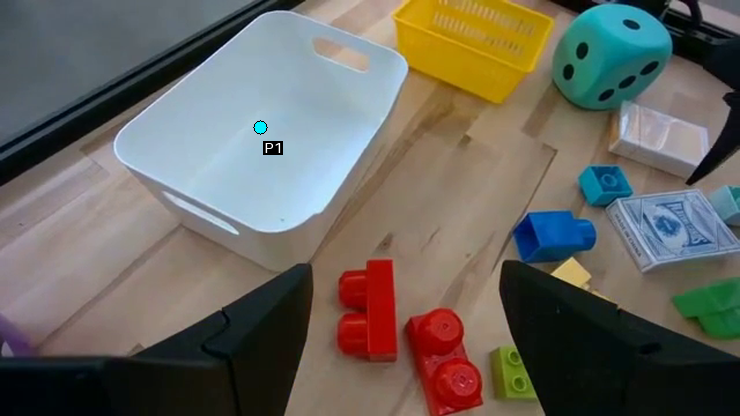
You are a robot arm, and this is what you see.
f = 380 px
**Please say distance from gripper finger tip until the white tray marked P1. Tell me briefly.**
Close to 288 mm.

